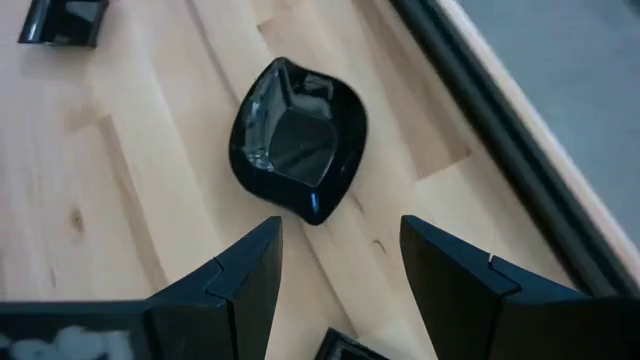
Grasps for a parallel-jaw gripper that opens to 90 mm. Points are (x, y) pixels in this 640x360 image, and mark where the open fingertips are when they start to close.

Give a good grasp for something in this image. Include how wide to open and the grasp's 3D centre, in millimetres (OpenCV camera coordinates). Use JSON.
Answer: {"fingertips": [[249, 227], [297, 131]], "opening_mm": 71, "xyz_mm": [-29, 0, 216]}

